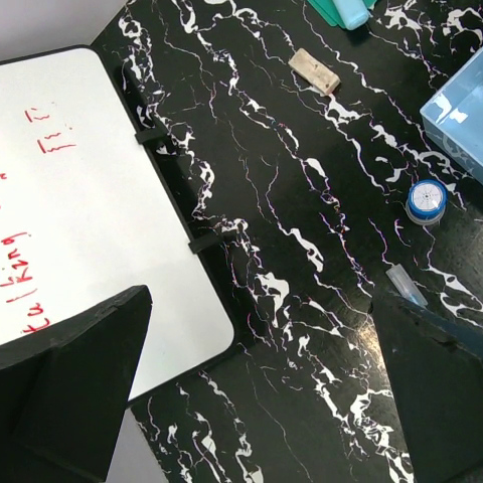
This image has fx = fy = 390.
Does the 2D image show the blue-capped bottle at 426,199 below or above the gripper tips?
above
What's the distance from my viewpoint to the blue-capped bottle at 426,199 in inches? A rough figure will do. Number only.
12
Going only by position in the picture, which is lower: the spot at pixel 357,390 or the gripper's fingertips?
the spot at pixel 357,390
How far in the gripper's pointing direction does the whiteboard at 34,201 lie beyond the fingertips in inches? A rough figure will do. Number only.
8
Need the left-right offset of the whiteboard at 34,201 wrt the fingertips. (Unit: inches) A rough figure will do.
left by 9
